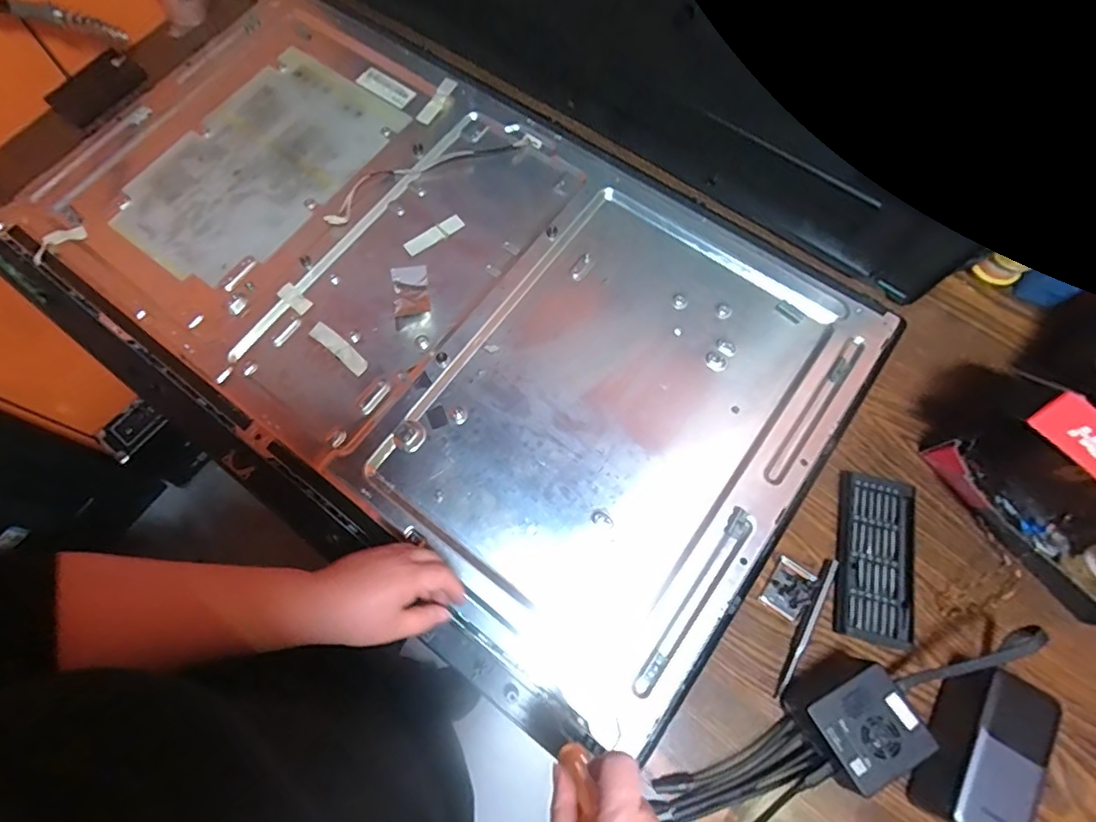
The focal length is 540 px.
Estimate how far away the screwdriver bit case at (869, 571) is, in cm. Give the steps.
Opposite edges: (875, 476), (872, 644)
True span across the line of sight ≈ 16.0 cm
Span in the image = √((875 − 872)² + (644 − 476)²) = 168 px
Depth = focal length × true span / span in the image = 540 × 16.0 / 168 = 51.4 cm
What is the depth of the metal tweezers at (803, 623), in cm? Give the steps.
Opposite edges: (834, 559), (775, 698)
True span across the line of sight ≈ 14.1 cm
Span in the image = √((834 − 775)² + (698 − 559)²) = 151 px
Depth = focal length × true span / span in the image = 540 × 14.1 / 151 = 50.4 cm
